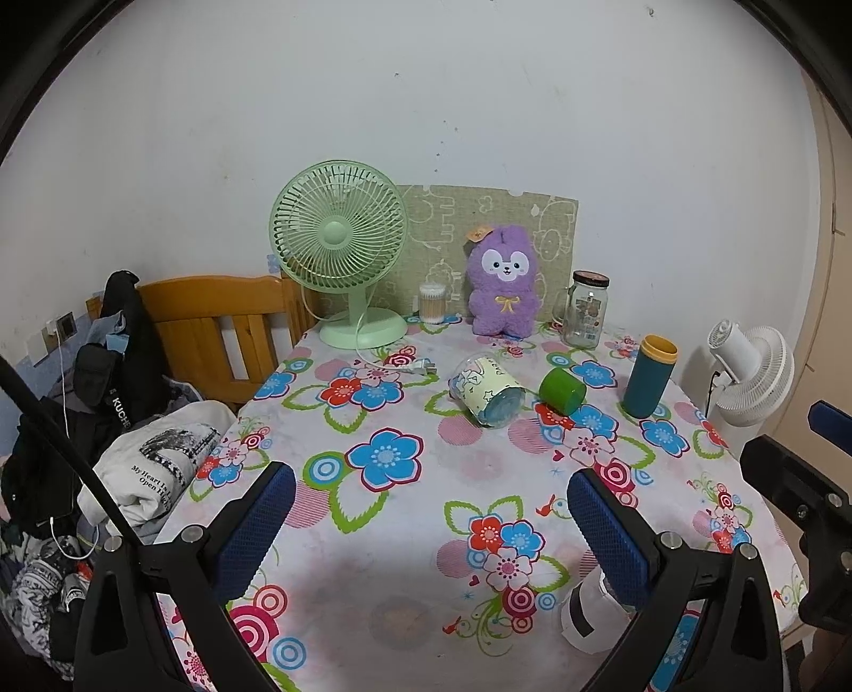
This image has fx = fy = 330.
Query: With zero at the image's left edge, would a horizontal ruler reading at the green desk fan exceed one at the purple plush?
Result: No.
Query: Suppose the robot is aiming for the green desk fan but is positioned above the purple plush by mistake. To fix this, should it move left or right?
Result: Left.
